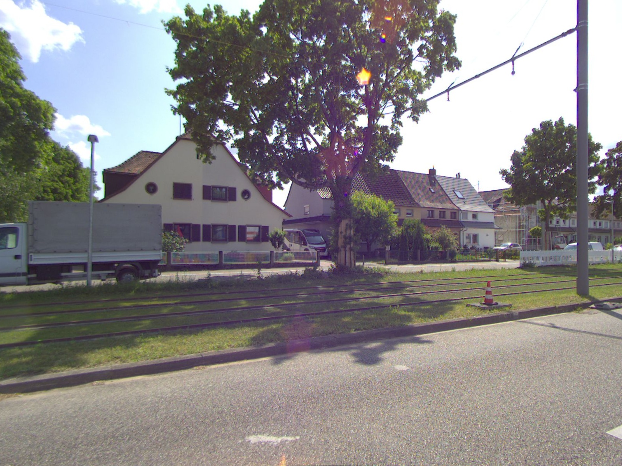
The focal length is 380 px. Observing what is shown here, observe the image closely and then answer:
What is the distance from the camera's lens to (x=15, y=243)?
39.9 ft

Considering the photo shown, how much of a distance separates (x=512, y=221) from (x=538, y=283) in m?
43.9

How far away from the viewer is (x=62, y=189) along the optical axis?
37622mm

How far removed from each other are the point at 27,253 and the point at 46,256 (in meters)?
0.46

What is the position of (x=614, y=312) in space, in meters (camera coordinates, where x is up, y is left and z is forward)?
(-1.68, -6.68, 8.03)

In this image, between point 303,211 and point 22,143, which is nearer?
point 22,143

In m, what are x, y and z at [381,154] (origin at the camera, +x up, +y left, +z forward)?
(3.79, -3.56, 19.16)

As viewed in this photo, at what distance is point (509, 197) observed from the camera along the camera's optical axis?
27032 mm

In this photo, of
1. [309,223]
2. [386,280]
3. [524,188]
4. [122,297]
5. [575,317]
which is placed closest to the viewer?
[575,317]

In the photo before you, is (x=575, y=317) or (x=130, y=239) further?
(x=130, y=239)

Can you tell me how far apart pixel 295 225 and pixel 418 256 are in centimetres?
1617

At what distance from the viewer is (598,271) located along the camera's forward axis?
736 inches

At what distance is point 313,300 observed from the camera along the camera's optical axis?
985 centimetres

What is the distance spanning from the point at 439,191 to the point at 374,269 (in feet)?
111

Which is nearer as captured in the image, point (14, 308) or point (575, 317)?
point (575, 317)

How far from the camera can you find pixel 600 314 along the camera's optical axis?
7896 mm

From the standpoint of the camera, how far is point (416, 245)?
30216 millimetres

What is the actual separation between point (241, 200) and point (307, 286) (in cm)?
1784

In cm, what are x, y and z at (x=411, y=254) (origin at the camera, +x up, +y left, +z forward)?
(-166, -817, 3049)

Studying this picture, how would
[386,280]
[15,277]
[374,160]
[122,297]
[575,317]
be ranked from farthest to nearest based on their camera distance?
[374,160] > [386,280] > [15,277] > [122,297] > [575,317]

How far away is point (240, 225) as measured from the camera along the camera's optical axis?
2961 cm

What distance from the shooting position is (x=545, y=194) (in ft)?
80.7

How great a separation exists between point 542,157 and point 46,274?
2737 centimetres
